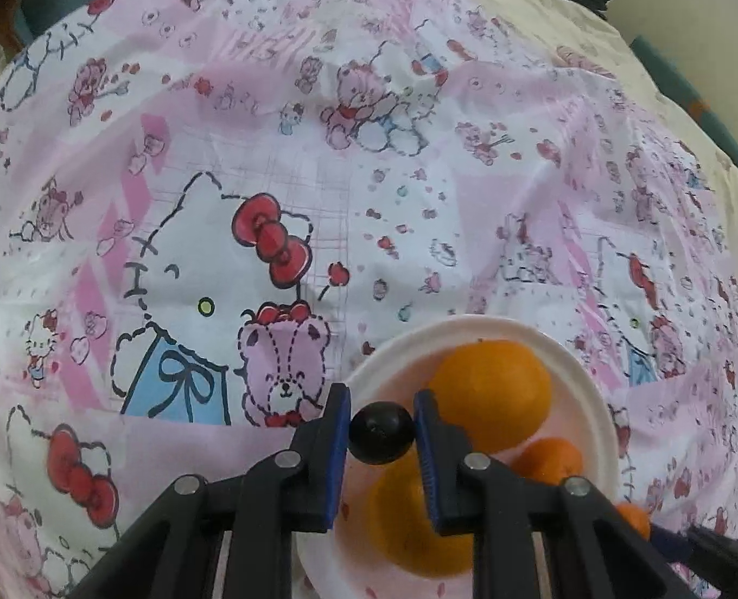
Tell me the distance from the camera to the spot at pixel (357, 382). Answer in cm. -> 14.7 centimetres
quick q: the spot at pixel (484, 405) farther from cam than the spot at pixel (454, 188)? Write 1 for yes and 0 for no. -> 0
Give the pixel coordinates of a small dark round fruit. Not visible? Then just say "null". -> (382, 436)
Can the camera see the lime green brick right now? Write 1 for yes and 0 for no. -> 0
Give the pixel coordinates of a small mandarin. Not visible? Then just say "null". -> (548, 457)
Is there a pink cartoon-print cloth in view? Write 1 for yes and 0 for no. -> 1
